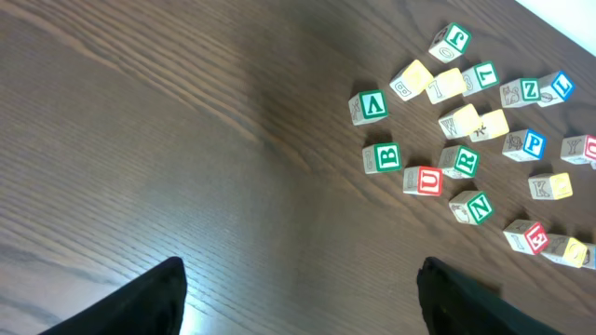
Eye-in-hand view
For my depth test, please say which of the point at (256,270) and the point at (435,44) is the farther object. That would be the point at (435,44).
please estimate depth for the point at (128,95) It's 30.4 cm away.
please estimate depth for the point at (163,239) Somewhere near 30.1 cm.
